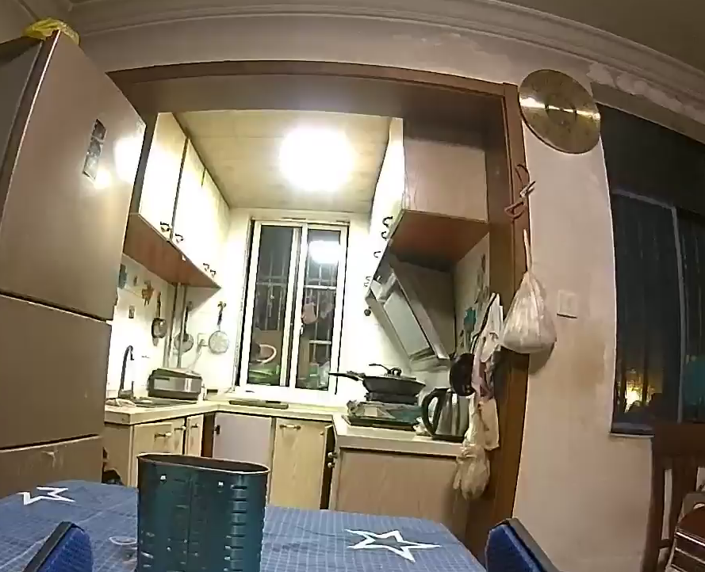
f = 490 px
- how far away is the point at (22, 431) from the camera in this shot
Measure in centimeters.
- 91 cm
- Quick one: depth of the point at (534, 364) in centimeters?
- 151 cm
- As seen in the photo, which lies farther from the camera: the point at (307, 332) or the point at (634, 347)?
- the point at (307, 332)
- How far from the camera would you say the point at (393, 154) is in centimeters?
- 225 cm
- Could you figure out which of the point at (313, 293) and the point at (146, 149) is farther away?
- the point at (313, 293)
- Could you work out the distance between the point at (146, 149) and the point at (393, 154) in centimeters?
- 115 cm
